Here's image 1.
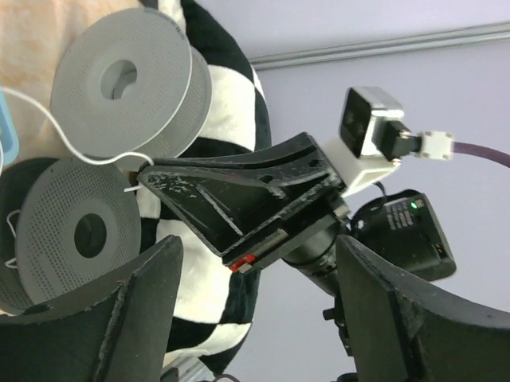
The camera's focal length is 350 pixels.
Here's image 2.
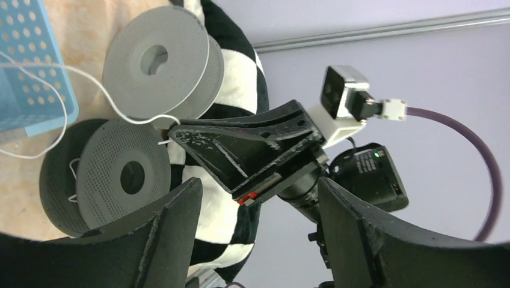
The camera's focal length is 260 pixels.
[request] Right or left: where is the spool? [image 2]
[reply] left
